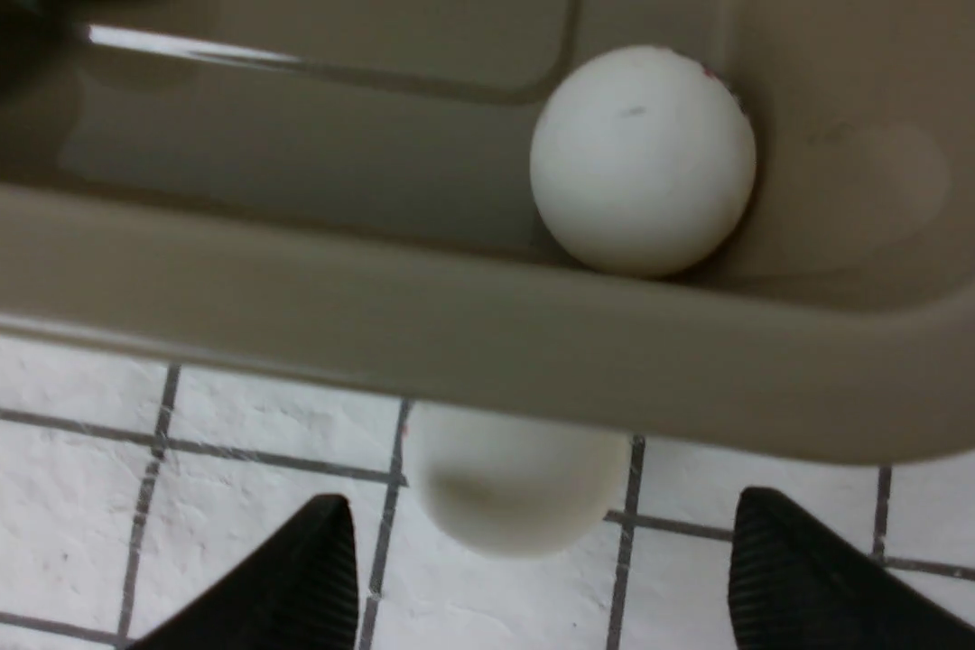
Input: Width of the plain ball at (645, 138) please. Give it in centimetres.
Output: 3.9 centimetres
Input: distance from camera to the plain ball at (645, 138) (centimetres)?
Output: 13.5 centimetres
